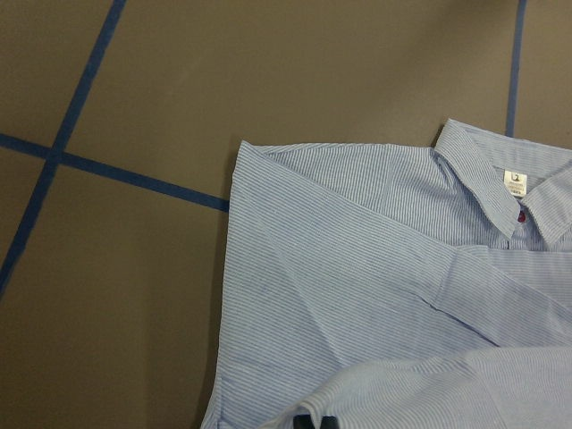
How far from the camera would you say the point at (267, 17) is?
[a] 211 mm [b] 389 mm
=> b
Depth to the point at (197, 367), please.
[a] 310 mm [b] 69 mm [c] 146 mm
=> a
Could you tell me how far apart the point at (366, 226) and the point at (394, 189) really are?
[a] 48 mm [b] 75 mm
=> a
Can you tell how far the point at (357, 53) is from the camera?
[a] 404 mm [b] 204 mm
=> a
